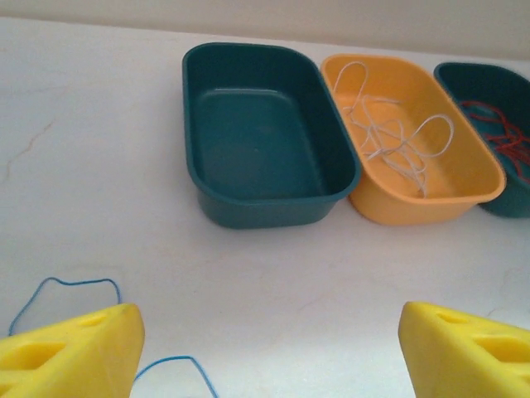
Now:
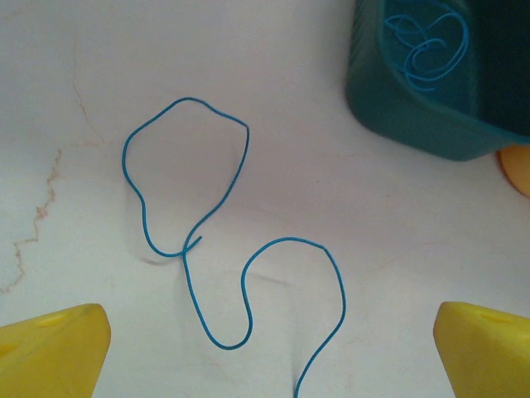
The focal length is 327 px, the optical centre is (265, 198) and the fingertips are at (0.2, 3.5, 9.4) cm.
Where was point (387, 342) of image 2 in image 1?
out of view
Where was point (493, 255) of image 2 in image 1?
[374, 288]
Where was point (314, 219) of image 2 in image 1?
[196, 327]
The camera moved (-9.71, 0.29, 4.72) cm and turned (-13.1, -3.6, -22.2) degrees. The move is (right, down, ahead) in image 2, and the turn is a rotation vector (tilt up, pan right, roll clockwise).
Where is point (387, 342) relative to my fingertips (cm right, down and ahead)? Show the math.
In image 1: out of view, so can't triangulate
Depth by eye ≈ 22.3 cm
Right of the camera ≈ 8.5 cm
Down from the camera ≈ 9.9 cm
From the fingertips = (right, down, depth) - fingertips = (8.5, 9.9, 22.3) - (0.2, 3.5, 9.4) = (8.3, 6.4, 12.9) cm
Between the fingers? no
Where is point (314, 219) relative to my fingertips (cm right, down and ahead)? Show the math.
In image 1: (196, 327)
Lens distortion: small
With the camera's turn undone = (196, 327) rotated by (13.1, 3.6, 22.2) degrees = (193, 218)
Shift in x = 193 - 314 = -121 px
Pixels from centre = 193 - 265 = -72 px
Depth = (focal length * move right - pixels from centre * move ahead) / shift = (327 * (-9.71) - (-72) * 4.72) / (-121) = (-3175.17 - (-339.84)) / (-121) = -2835.33 / (-121) = 23.4 cm
Right of the camera = (x - centre x) * depth / focal length = (314 - 265) * 23.4 / 327 = 3.5 cm
Down from the camera = (y - centre y) * depth / focal length = (219 - 198) * 23.4 / 327 = 1.5 cm
From the fingertips = (right, down, depth) - fingertips = (3.5, 1.5, 23.4) - (0.2, 3.5, 9.4) = (3.3, -2.0, 14.0) cm
Between the fingers? no
